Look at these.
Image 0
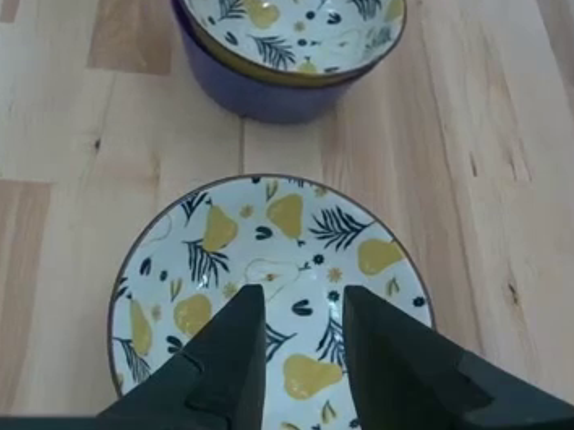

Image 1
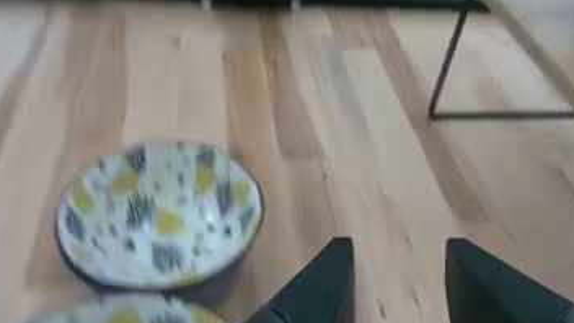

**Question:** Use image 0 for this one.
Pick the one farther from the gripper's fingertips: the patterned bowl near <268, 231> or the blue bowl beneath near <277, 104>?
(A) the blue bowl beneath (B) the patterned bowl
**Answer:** A

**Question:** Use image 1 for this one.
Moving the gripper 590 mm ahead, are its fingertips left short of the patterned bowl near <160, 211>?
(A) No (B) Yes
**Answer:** A

